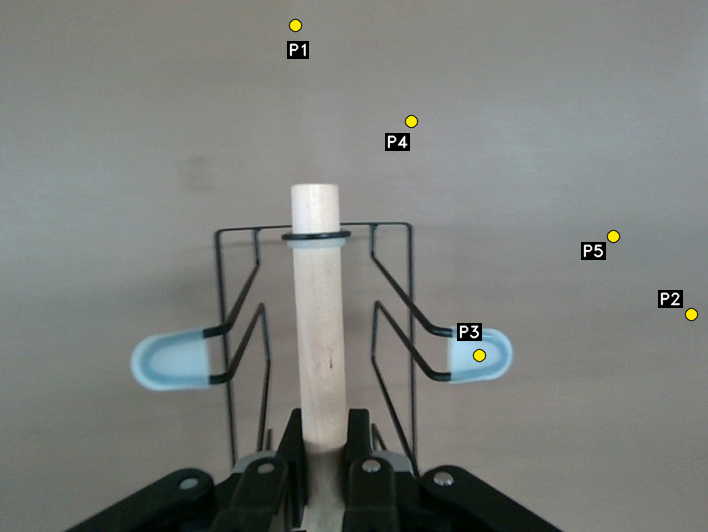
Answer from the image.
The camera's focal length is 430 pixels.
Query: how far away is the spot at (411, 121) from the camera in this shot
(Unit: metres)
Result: approx. 0.369 m
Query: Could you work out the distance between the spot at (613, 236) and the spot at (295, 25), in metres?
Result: approx. 0.335 m
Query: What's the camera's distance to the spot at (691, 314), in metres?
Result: approx. 0.395 m
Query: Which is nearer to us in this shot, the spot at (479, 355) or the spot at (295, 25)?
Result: the spot at (479, 355)
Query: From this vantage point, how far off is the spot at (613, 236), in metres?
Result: approx. 0.385 m
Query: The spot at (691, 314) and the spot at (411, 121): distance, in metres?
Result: approx. 0.314 m
